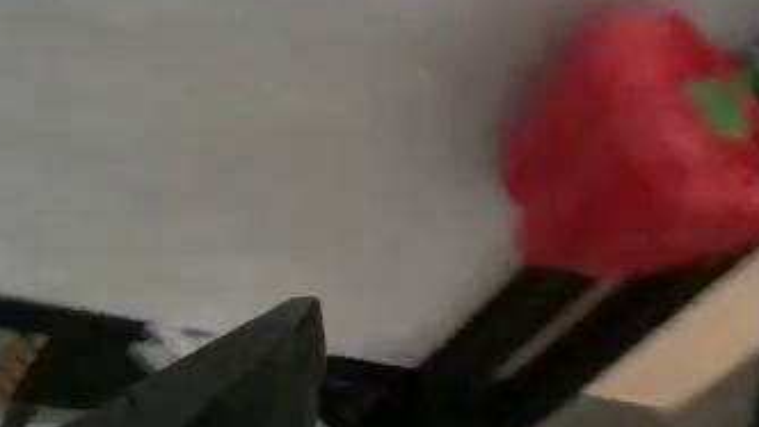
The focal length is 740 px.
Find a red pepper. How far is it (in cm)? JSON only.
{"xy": [643, 163], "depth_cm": 18.6}
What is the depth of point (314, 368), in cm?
9.9
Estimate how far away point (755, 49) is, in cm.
23.4
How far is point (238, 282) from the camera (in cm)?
26.0
